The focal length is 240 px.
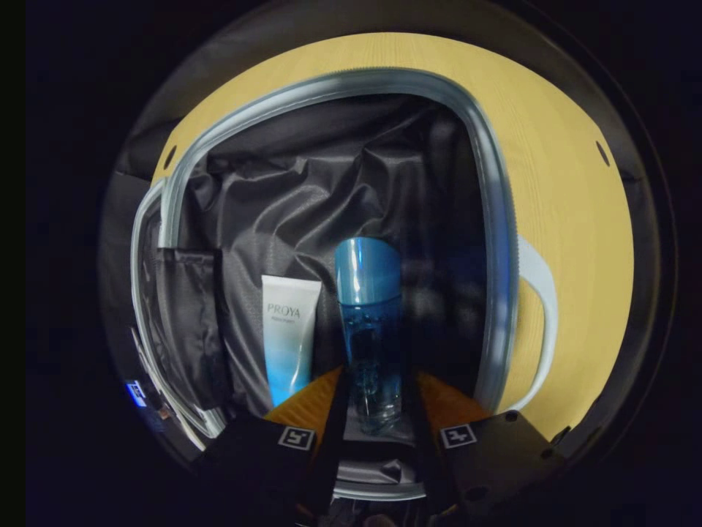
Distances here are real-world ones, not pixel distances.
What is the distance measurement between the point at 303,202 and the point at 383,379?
0.479 feet

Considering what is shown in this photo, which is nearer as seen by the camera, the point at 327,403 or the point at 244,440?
the point at 244,440

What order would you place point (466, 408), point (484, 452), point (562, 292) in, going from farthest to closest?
point (562, 292), point (466, 408), point (484, 452)

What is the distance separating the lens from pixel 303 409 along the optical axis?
83 millimetres

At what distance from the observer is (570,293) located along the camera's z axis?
18.2 cm

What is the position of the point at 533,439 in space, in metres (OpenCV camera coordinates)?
(0.060, 0.065, 0.039)

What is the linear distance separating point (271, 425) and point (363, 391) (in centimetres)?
7.1

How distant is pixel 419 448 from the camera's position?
5.5 cm

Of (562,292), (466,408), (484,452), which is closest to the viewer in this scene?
(484,452)

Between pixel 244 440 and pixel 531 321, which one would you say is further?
pixel 531 321

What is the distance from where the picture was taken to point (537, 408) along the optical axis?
6.89 inches

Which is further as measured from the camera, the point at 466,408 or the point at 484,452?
the point at 466,408

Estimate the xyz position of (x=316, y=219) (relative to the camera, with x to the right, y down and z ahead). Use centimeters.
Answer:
(-2.4, -3.6, 16.8)

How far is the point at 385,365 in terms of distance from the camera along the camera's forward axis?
0.394 ft

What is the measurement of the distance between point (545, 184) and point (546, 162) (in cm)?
3.7

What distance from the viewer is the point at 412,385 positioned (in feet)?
0.339

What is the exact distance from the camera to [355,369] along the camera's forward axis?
12.3cm

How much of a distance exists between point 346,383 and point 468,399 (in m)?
0.065

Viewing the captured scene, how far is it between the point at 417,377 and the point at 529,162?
26.4cm

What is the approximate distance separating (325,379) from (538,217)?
0.251 m

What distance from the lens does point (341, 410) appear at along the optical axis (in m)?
0.085

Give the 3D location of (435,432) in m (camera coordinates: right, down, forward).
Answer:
(0.029, 0.068, 0.061)

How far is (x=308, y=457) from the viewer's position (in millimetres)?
48
